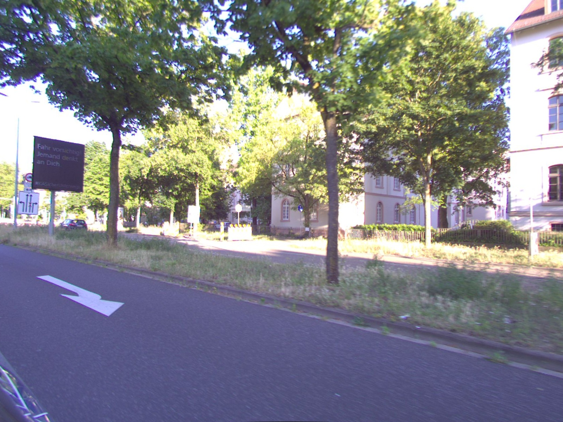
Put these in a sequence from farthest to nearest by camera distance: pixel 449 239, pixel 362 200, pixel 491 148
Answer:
1. pixel 362 200
2. pixel 449 239
3. pixel 491 148

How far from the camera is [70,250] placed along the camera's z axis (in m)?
13.7

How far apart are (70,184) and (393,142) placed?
17600 mm

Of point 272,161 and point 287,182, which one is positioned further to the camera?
point 287,182

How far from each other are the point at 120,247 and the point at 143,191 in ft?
132

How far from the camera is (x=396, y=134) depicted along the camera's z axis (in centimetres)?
1654

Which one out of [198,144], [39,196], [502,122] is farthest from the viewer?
[198,144]

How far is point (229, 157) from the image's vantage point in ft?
122

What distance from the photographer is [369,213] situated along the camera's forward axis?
36.3m

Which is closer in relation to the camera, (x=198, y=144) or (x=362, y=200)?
(x=362, y=200)

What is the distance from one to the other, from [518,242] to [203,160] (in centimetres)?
2763

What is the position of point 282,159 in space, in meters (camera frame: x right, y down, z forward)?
(0.11, -3.84, 27.14)

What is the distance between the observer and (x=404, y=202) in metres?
27.6

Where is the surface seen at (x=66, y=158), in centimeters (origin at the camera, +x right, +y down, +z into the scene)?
(-1180, -282, 1963)

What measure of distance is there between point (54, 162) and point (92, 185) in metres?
42.2

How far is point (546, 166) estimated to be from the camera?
20.9 m

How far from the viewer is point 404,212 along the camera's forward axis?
2699cm

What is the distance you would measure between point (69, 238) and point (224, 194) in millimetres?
35456

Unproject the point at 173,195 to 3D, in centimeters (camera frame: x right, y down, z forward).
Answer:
(-1289, -176, 4232)

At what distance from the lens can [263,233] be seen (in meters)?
35.3

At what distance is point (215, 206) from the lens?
5012 centimetres

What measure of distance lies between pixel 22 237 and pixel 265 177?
16.8 m

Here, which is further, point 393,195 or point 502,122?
point 393,195
